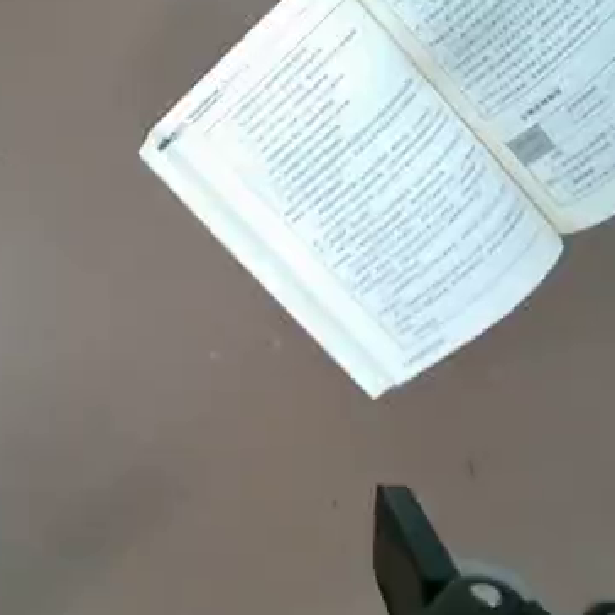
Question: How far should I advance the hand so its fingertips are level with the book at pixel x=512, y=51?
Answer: roughly 26.1 cm

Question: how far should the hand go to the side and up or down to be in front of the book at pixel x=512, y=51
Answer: right by 18.0 cm and up by 15.8 cm

